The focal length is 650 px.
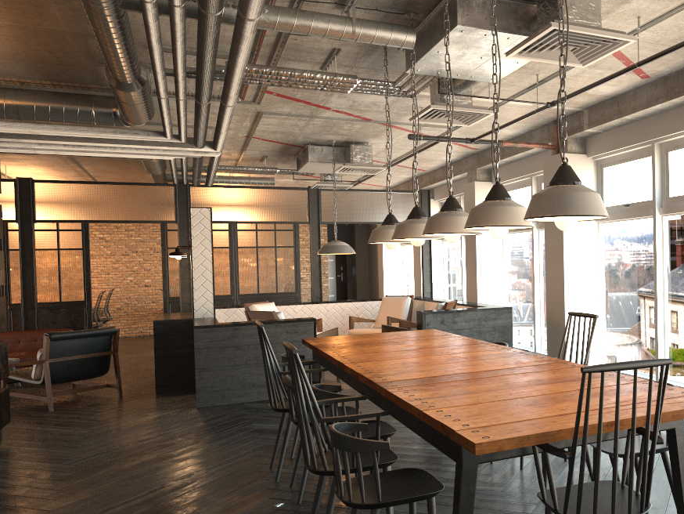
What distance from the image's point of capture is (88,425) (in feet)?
22.1

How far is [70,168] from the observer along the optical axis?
40.9ft

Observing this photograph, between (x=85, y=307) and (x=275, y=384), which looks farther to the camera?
(x=85, y=307)

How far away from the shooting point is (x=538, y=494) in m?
2.42

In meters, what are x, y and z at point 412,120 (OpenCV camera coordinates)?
(0.64, -1.26, 6.12)

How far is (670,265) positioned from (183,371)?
18.5 ft

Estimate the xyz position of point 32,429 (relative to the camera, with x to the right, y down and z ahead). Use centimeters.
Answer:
(-263, 155, 677)

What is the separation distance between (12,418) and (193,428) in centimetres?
213

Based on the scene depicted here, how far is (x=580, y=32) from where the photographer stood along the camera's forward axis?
142 inches

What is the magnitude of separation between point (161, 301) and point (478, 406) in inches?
548

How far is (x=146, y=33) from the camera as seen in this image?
166 inches

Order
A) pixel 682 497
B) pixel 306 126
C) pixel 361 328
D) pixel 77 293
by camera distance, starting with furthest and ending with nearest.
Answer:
pixel 77 293
pixel 361 328
pixel 306 126
pixel 682 497

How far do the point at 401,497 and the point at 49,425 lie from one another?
5.20 meters

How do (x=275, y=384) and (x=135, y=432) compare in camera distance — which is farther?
(x=135, y=432)

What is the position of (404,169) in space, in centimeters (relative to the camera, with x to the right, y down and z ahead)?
(111, -158, 1197)

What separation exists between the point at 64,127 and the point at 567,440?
6191 millimetres

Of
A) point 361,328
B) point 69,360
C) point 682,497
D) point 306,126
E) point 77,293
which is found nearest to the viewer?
point 682,497

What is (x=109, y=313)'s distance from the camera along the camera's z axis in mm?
15104

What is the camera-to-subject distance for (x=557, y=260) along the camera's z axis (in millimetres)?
7516

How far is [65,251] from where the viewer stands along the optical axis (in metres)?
12.0

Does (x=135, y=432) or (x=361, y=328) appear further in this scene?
(x=361, y=328)

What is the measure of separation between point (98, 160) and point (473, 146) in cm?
579

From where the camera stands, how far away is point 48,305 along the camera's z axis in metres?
11.9
